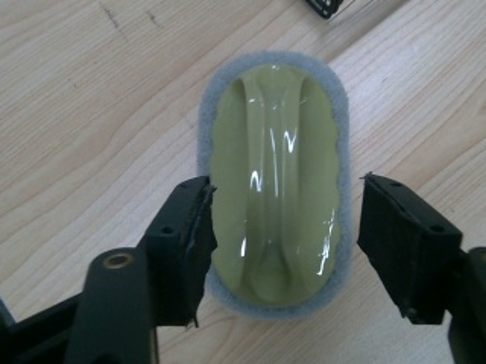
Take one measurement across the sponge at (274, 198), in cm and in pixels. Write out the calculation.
Real size: about 15.2 cm
Edges: (270, 51), (278, 318)
Size in pixels = sqrt((278 - 270)^2 + (318 - 51)^2) = 267 px
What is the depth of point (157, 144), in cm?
19.3
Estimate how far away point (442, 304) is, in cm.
7.5
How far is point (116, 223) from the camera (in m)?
0.187
